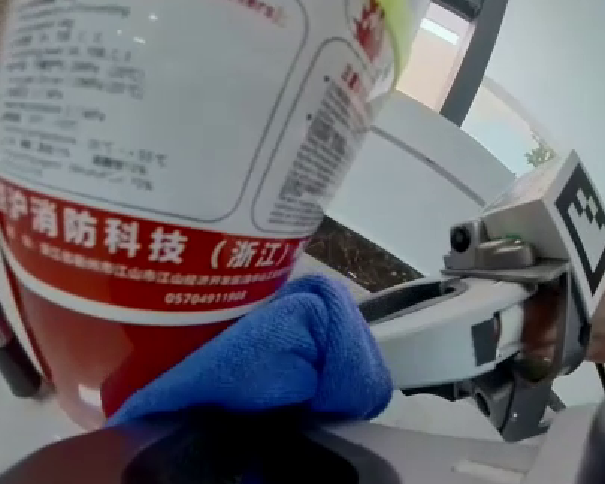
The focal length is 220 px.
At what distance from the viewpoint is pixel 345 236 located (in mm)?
491

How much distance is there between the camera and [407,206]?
461 mm

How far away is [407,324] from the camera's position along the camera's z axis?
4.23 inches

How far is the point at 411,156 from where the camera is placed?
0.440 meters

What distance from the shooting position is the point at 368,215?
1.567 ft

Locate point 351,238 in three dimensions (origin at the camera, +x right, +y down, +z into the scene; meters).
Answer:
(0.104, -0.009, 0.490)

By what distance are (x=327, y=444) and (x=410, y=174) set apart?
1.605 feet

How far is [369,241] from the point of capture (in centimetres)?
48.5

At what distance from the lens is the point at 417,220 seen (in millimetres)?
462

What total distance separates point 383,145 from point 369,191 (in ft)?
0.309

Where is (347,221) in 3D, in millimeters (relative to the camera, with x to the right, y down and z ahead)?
(94, -43, 486)

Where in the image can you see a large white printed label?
[163, 106]

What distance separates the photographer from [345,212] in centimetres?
48.3

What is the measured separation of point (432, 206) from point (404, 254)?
0.368 feet

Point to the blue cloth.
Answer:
(265, 357)

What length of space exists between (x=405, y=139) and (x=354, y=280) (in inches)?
11.97
